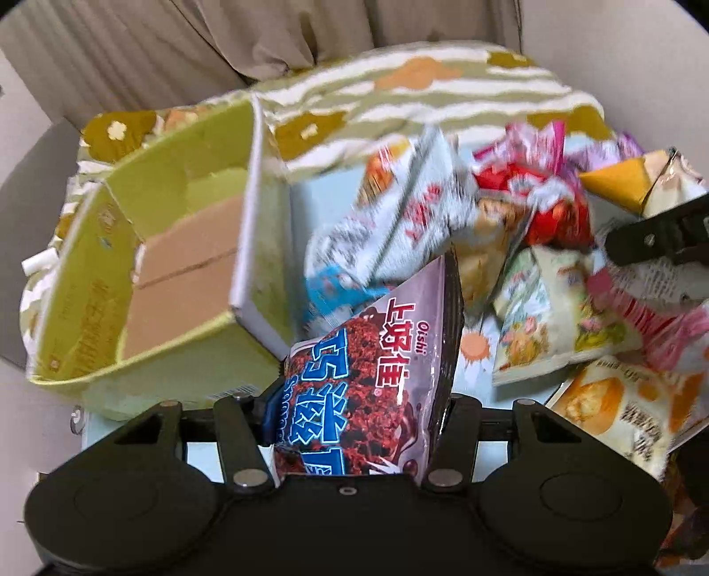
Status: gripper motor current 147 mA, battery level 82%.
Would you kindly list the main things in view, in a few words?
Snack bags, yellow-green open box, striped fabric, black gripper.
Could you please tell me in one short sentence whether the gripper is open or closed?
The gripper is closed around a snack bag.
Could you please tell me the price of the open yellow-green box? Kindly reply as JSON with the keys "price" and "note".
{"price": null, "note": "The price can't be told from the photo."}
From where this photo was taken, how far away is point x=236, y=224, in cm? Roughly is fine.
about 37 centimeters
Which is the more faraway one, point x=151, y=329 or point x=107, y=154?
point x=107, y=154
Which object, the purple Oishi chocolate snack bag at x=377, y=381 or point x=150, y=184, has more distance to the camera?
point x=150, y=184
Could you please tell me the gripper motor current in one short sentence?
The gripper motor current is 147 mA.
